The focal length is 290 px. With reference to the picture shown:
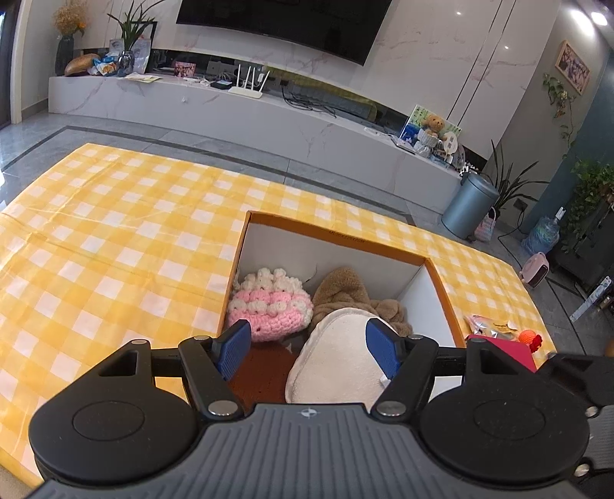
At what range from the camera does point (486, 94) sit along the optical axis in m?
1.49

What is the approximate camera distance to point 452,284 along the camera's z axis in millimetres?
508

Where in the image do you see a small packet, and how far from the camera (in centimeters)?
(487, 326), 39.4 centimeters

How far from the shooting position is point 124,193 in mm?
396

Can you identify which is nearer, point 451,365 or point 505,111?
point 451,365

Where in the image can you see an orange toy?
(528, 338)

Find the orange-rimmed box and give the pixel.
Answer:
(426, 303)

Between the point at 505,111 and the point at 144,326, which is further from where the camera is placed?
the point at 505,111

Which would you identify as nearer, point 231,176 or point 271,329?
point 271,329

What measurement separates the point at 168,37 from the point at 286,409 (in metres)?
2.20

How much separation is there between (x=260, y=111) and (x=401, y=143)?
908 millimetres

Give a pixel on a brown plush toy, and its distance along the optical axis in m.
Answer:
(341,288), 0.315 m

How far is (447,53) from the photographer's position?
53.20 inches

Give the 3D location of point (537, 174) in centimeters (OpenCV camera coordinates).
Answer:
(201.8, -72.6, 183.8)

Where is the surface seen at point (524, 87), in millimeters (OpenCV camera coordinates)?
(1611, -1259, 1376)

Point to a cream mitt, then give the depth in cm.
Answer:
(338, 364), 24.4 cm

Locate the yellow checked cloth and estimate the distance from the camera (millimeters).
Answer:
(114,230), 337 millimeters

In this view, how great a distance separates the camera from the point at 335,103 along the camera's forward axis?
1.69 metres

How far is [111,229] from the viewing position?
1.102 feet

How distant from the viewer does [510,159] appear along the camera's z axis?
1.80 m

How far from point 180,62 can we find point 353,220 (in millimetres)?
1827

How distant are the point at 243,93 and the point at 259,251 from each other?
1532 mm

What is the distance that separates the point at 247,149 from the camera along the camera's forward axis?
162.6 centimetres
